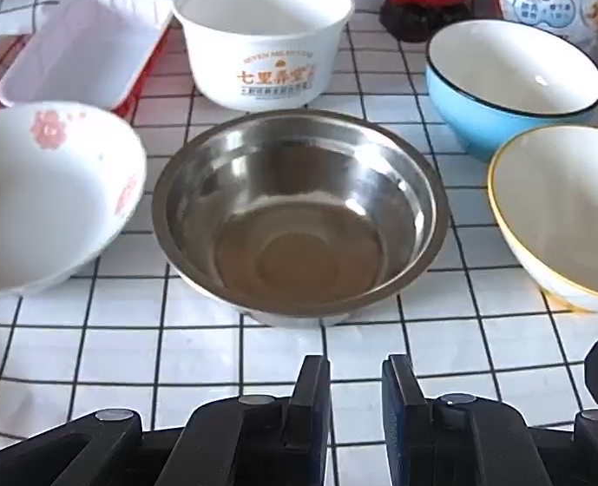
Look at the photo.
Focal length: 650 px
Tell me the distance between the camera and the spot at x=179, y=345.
37.7 centimetres.

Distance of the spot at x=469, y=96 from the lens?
42.7 centimetres.

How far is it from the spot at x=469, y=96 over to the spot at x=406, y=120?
10.6 centimetres.

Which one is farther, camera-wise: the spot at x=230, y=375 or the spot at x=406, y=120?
The spot at x=406, y=120.

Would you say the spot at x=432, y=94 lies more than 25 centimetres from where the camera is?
Yes.

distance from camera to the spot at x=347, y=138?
43.3 centimetres.

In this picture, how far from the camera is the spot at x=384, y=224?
42.5 centimetres.

